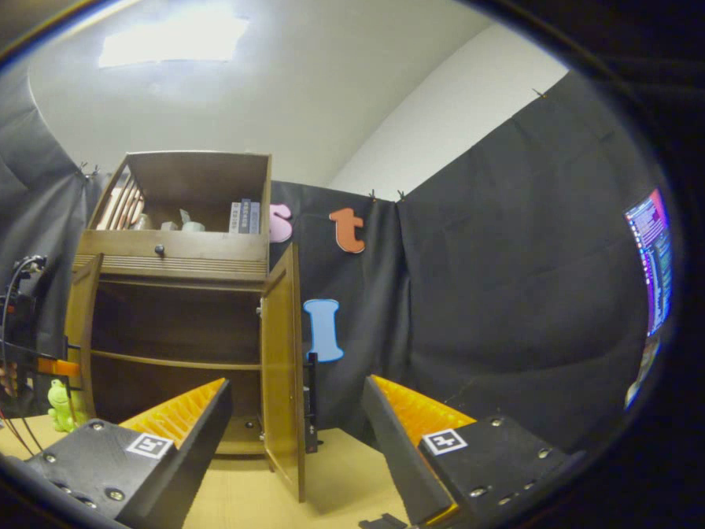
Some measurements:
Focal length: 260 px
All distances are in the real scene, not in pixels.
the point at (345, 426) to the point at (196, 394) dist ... 108.3 cm
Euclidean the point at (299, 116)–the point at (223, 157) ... 162.3 cm
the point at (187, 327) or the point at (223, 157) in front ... the point at (187, 327)
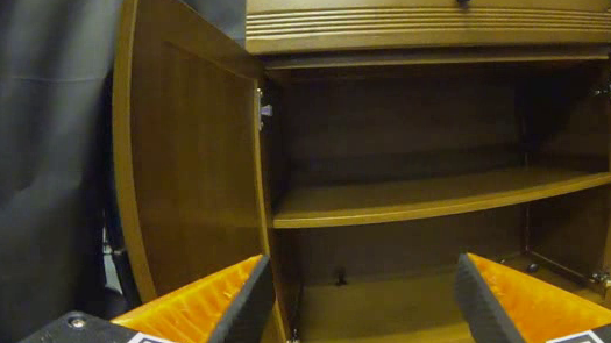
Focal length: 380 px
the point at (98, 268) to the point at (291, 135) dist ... 51.3 cm
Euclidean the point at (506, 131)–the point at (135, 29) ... 70.1 cm
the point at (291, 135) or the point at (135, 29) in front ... the point at (135, 29)
